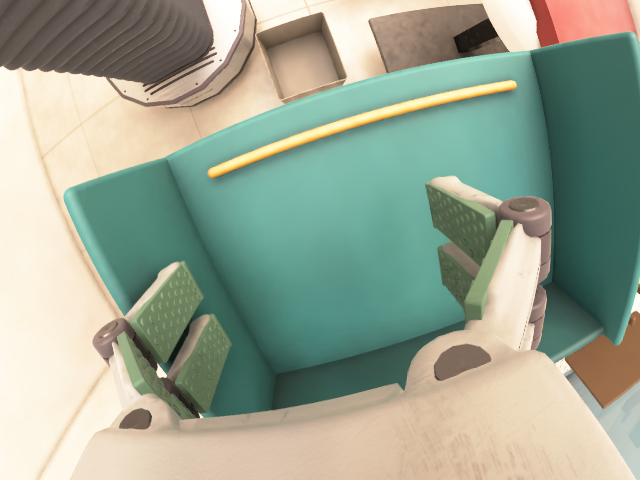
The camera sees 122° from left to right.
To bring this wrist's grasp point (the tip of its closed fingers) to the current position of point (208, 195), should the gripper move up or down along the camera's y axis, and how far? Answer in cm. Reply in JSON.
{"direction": "up", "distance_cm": 4.2}

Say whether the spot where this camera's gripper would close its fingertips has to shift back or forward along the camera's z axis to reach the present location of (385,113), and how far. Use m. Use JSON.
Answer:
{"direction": "forward", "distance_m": 0.022}

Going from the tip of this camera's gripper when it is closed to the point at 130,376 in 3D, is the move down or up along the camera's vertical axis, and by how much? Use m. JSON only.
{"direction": "down", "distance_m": 0.017}

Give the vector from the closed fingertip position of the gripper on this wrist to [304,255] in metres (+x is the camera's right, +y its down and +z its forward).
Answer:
(-0.008, -0.006, 0.059)

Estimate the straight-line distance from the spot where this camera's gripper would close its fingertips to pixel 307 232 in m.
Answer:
0.057

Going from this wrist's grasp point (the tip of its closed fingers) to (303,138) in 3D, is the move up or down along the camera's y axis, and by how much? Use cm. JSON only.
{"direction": "up", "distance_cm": 7.0}

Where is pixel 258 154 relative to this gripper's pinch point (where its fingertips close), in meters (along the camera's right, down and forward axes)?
(-0.032, -0.062, 0.030)

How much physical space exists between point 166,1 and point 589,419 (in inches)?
31.75

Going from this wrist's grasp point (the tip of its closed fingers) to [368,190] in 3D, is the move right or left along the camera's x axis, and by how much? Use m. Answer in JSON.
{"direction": "right", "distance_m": 0.030}

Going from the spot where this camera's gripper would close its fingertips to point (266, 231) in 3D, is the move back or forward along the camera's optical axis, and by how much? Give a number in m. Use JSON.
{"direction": "forward", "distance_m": 0.053}

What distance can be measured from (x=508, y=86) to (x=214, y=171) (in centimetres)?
18.4

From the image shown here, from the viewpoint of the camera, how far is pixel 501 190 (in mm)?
172

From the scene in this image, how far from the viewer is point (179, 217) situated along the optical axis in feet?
0.530

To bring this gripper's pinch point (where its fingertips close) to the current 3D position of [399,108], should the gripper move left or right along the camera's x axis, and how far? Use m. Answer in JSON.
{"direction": "right", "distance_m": 0.045}

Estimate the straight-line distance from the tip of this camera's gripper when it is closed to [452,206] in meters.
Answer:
0.063

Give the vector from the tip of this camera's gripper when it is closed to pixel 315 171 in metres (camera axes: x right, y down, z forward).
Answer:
(-0.001, -0.054, 0.040)

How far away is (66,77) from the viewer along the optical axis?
3.231 ft

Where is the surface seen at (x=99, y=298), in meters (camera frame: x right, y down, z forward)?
(-1.282, 0.340, 1.400)

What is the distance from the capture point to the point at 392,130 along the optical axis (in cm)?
15.9
